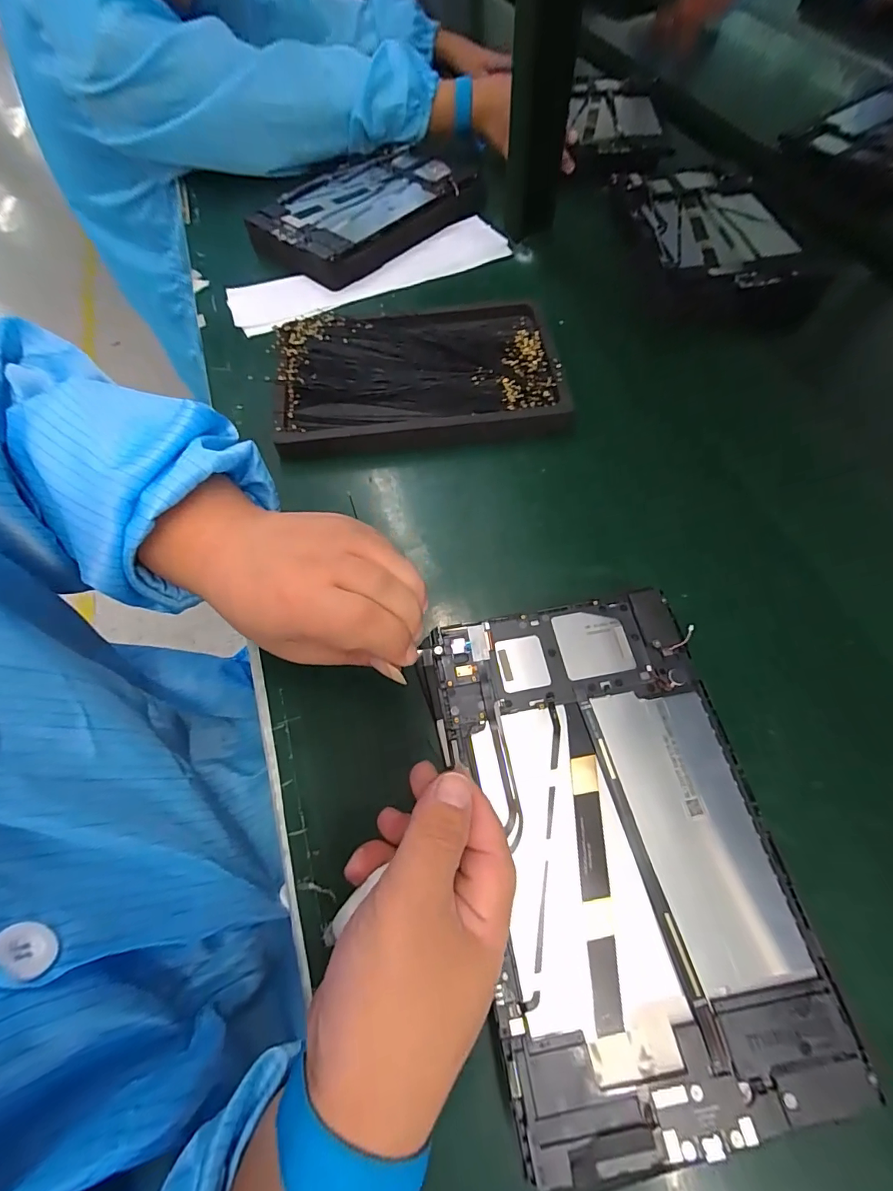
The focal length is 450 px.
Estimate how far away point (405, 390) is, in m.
0.39
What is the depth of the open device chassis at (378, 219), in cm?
51.6
